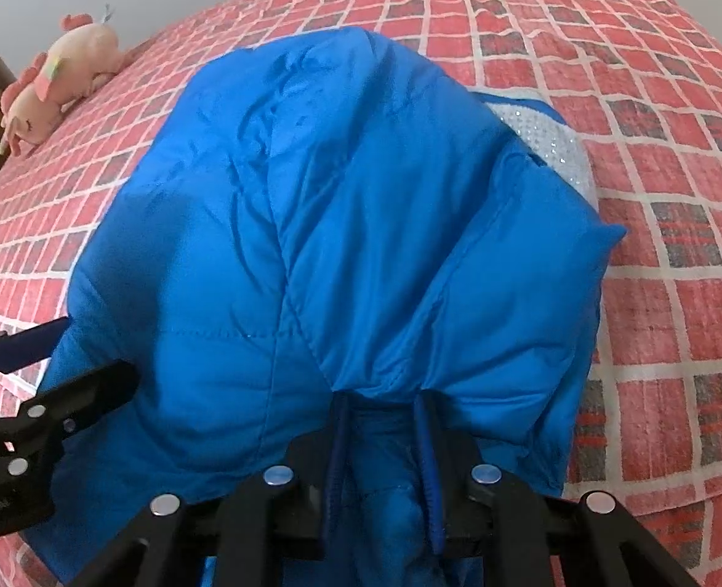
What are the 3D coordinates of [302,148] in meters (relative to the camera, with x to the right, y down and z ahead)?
(-0.019, -0.047, 0.115)

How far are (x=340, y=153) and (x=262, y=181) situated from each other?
0.094 ft

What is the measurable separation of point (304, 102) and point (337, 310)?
7.4 cm

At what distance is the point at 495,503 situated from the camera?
63mm

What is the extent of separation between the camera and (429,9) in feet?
1.038

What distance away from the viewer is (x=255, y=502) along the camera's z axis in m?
0.064

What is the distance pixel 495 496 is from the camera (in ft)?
0.211

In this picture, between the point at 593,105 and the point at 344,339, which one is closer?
the point at 344,339

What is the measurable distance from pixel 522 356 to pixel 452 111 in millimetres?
80

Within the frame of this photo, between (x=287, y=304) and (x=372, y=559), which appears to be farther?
(x=287, y=304)

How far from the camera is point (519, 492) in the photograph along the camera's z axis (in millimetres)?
64

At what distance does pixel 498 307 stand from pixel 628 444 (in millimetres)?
98

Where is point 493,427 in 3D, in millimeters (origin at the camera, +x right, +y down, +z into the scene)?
(39, 39, 101)

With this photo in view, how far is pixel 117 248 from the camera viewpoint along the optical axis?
0.134m

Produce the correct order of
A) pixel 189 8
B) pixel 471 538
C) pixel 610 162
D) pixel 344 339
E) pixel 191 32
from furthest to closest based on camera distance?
pixel 189 8
pixel 191 32
pixel 610 162
pixel 344 339
pixel 471 538

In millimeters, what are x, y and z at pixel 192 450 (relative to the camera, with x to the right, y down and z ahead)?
(-57, 52, 111)

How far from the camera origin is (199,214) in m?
0.124

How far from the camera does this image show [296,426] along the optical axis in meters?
0.112

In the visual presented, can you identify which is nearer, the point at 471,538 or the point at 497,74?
the point at 471,538

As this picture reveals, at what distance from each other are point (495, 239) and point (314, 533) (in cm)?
8.9

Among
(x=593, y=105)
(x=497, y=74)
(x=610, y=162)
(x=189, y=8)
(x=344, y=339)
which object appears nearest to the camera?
(x=344, y=339)

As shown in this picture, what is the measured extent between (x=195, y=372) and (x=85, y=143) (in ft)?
1.578

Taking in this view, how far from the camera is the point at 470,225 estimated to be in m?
0.108
